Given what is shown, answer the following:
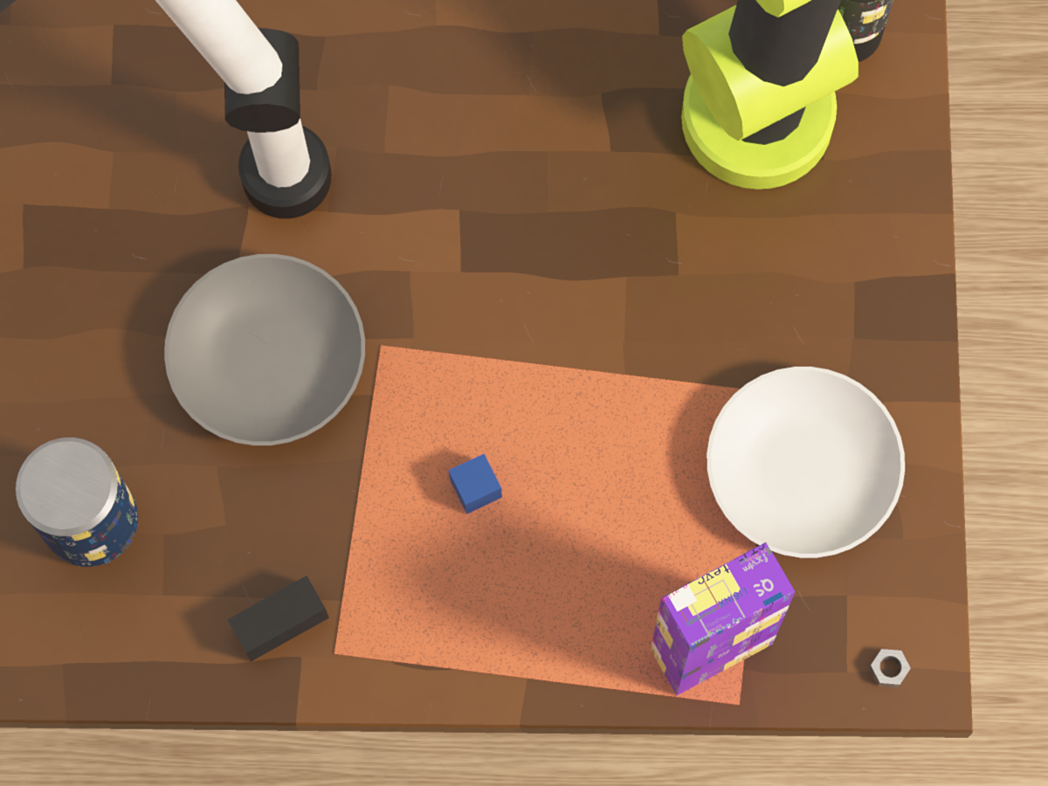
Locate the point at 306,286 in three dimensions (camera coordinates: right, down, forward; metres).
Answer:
(-0.170, -0.083, 2.043)

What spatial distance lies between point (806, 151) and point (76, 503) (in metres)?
0.627

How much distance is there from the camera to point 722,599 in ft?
5.887

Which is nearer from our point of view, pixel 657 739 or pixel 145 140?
pixel 145 140

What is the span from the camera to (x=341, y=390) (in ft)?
6.608

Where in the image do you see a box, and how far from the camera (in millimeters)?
(720,618), 1791 millimeters

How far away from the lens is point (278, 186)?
6.713 feet

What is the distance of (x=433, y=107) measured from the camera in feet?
6.900

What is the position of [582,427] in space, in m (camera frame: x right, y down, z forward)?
(0.046, 0.027, 2.025)

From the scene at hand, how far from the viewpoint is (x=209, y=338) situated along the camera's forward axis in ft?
6.698

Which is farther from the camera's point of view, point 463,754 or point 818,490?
point 463,754

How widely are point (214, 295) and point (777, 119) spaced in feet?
1.496

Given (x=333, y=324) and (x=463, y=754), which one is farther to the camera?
(x=463, y=754)

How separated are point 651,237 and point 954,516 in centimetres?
32.2

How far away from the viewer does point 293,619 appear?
195.1cm

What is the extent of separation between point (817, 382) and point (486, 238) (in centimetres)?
28.5

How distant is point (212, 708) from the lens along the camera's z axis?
1.967 metres

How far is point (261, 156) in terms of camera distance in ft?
6.542
